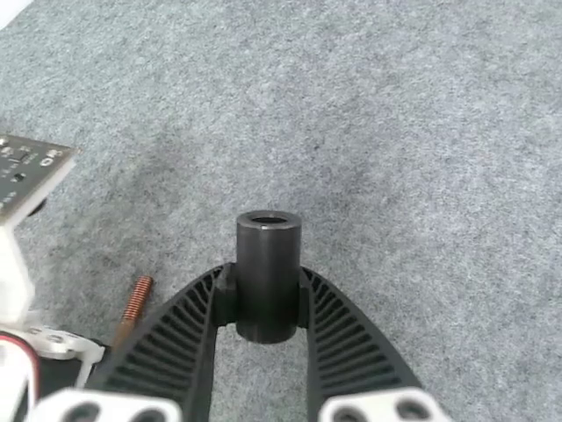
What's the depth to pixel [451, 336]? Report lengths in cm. 20.1 cm
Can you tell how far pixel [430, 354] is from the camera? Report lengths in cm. 19.9 cm
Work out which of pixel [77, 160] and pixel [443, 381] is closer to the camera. pixel [443, 381]
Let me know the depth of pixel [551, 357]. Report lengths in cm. 18.7 cm
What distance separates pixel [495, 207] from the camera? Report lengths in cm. 22.3 cm
